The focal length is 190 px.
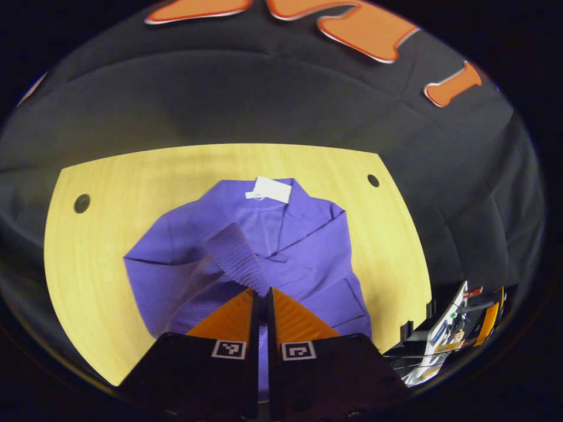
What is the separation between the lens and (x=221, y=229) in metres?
0.394

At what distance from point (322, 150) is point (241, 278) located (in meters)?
0.621

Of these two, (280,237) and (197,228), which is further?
(280,237)

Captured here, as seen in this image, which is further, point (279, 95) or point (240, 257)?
point (279, 95)

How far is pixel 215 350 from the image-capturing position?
5.4 centimetres

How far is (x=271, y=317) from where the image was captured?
9.5 centimetres

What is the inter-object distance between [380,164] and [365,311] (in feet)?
2.245

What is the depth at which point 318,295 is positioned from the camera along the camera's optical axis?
1.259ft

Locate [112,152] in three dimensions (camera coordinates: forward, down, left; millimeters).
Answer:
(333, -192, 459)

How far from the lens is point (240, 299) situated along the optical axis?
0.117 m

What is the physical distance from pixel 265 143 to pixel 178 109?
29.7cm

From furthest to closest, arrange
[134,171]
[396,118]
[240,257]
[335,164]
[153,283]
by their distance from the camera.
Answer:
[335,164], [396,118], [134,171], [153,283], [240,257]

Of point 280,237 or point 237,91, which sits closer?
point 237,91

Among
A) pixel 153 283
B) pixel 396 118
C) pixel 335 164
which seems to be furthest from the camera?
pixel 335 164

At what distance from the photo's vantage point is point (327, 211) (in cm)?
50.8

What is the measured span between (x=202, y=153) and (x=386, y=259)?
0.667 meters

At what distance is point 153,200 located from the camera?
37.5 centimetres

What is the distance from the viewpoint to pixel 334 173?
1.993ft

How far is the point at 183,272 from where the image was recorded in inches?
12.23

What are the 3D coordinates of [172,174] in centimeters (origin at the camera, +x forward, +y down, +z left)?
(42.2, -10.9, 28.1)

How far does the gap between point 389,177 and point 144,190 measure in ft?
2.961

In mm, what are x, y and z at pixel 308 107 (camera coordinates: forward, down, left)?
(389, -285, -71)

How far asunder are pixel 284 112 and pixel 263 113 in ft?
0.169
